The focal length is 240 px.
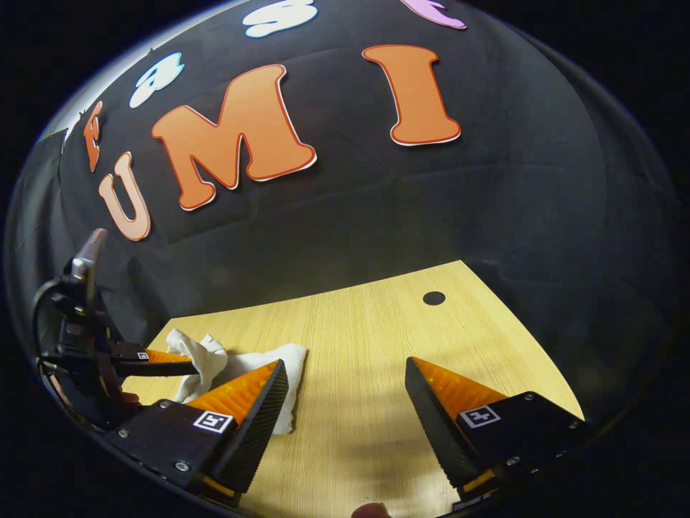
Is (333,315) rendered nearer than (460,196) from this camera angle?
No

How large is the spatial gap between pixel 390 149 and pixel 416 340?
414mm

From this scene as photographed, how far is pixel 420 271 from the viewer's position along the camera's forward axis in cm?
59.9

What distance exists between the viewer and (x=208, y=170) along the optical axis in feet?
1.312

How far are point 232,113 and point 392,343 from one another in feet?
1.992

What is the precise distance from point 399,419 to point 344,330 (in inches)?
10.23

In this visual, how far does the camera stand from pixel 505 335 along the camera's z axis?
31.6 cm

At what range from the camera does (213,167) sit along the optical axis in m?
0.398

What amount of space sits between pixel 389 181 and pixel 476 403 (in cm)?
43.9

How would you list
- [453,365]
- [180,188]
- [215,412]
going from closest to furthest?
[215,412] < [453,365] < [180,188]

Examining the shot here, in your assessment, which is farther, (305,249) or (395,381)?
(305,249)

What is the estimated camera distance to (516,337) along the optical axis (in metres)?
0.300

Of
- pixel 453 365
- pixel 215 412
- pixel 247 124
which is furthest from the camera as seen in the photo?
pixel 247 124

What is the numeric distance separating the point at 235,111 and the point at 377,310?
0.580 metres

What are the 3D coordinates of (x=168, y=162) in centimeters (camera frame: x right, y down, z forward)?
(-41.6, -26.3, 37.5)

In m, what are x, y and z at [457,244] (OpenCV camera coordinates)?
(0.288, -0.044, 0.536)

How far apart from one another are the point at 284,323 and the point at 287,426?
33.3cm

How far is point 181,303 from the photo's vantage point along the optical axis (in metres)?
0.675

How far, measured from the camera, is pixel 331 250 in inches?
21.51

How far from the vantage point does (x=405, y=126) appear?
1.161 ft

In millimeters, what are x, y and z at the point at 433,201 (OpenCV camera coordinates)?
(191, -143, 458)

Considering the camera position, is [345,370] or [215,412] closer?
[215,412]

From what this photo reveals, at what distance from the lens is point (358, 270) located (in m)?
0.591
